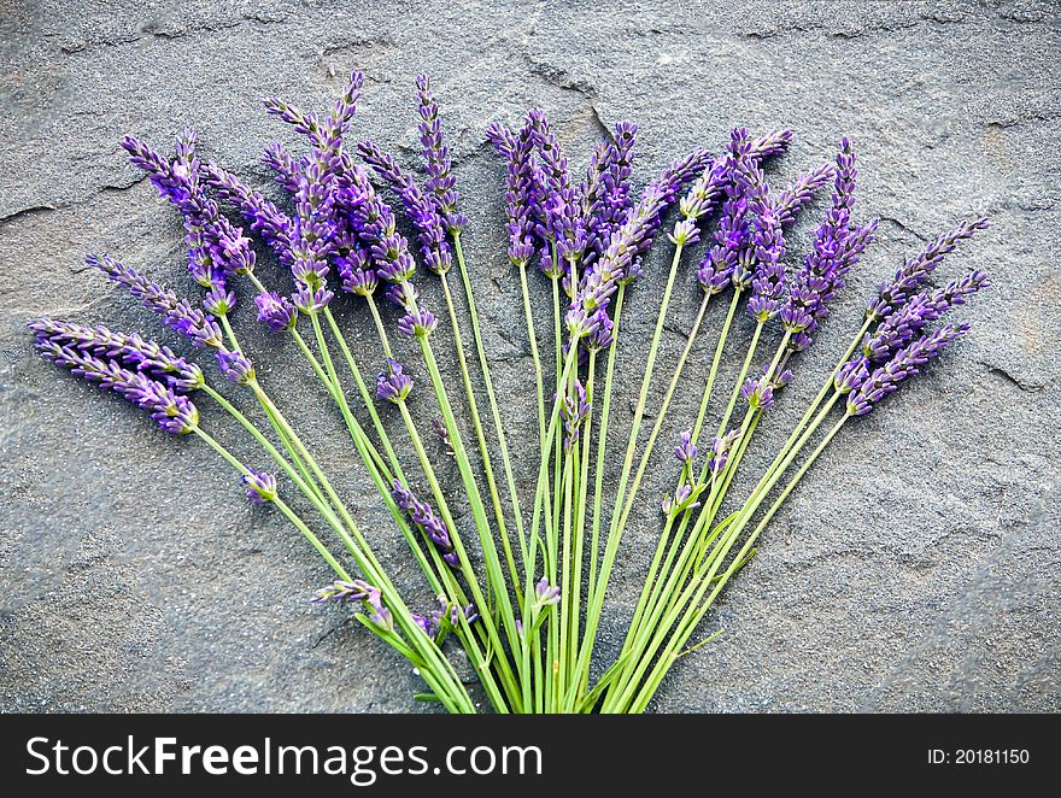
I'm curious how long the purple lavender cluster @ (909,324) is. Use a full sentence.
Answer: The estimate for the length of the purple lavender cluster @ (909,324) is 7.2cm.
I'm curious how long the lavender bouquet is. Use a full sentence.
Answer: The estimate for the length of the lavender bouquet is 27.8cm.
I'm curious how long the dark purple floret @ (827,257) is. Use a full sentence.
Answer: The estimate for the length of the dark purple floret @ (827,257) is 6.7cm.
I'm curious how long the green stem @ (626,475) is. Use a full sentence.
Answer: The estimate for the length of the green stem @ (626,475) is 12.3cm.
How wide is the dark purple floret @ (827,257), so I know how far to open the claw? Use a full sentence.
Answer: The dark purple floret @ (827,257) is approximately 1.5cm in width.
